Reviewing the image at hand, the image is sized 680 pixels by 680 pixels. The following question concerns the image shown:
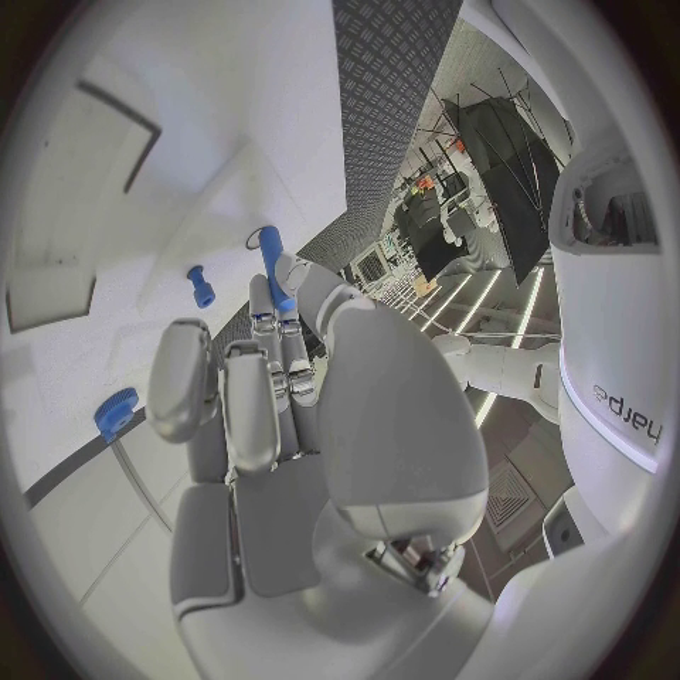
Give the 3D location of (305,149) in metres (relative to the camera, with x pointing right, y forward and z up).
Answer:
(-0.016, 0.086, 0.085)

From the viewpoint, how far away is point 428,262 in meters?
2.616

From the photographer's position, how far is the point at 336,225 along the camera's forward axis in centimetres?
23.5

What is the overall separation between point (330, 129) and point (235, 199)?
6.2 cm

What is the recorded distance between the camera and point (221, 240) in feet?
0.327

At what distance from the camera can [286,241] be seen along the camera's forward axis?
168 millimetres

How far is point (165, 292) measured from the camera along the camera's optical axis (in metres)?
0.092

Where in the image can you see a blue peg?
(271, 265)

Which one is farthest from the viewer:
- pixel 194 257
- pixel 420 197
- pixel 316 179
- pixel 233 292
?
pixel 420 197

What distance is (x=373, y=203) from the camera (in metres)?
0.254

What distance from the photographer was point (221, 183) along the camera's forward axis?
2.65 inches

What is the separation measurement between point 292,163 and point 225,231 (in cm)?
5.0

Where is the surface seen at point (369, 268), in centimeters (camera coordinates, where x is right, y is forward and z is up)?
(49.7, 255.9, 78.3)

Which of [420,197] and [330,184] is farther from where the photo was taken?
[420,197]

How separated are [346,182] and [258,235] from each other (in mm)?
88

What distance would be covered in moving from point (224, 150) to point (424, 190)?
1754mm

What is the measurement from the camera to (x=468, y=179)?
1488 millimetres

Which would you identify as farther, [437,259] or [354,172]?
[437,259]
